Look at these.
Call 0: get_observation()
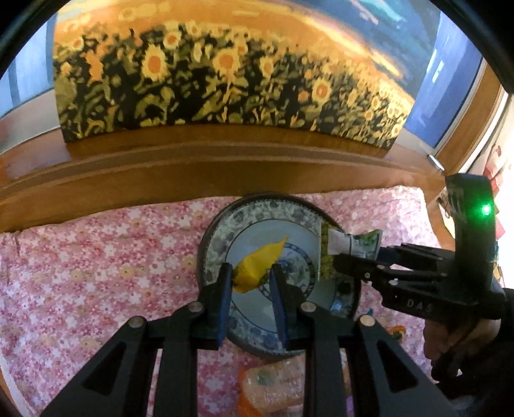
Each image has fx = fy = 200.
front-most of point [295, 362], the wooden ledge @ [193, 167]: Point [295, 362]
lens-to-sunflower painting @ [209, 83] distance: 14 cm
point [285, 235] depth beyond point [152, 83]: 9 cm
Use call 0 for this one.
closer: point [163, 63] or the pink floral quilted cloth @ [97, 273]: Point [163, 63]
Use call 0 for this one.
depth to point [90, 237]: 14 cm
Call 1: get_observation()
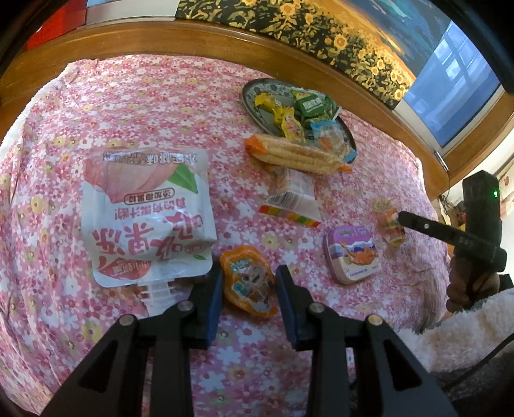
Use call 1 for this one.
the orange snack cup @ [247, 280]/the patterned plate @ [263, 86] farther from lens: The patterned plate
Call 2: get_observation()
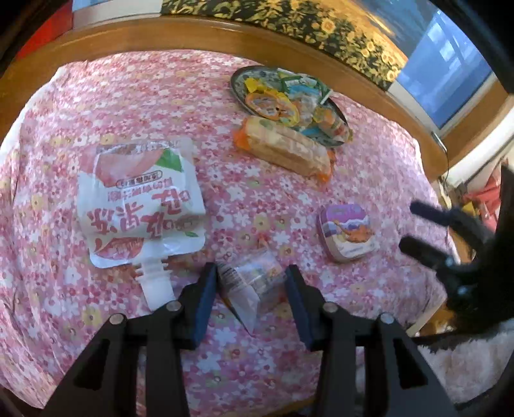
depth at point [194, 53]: 20 cm
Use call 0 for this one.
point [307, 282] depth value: 19 cm
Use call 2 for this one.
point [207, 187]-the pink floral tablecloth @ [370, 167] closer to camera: Point [207, 187]
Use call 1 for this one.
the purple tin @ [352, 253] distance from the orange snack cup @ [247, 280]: 9 cm
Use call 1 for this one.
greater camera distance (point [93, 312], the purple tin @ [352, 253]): The purple tin @ [352, 253]
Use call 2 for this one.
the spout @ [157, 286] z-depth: 9 cm
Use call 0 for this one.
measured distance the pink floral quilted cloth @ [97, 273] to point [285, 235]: 20 cm
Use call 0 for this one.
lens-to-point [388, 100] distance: 20 cm
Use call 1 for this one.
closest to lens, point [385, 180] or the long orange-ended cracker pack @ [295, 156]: The long orange-ended cracker pack @ [295, 156]
